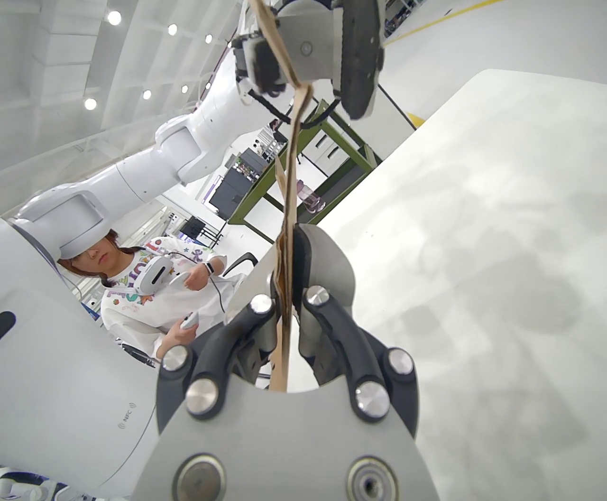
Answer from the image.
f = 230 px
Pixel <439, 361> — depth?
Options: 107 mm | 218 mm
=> 218 mm
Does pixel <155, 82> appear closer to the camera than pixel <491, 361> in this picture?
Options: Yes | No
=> No
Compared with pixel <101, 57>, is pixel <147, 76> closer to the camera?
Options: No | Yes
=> No
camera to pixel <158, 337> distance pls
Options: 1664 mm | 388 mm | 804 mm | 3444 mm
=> 804 mm
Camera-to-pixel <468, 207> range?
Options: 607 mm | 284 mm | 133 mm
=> 284 mm
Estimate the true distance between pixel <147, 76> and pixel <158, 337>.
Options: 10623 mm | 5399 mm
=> 5399 mm
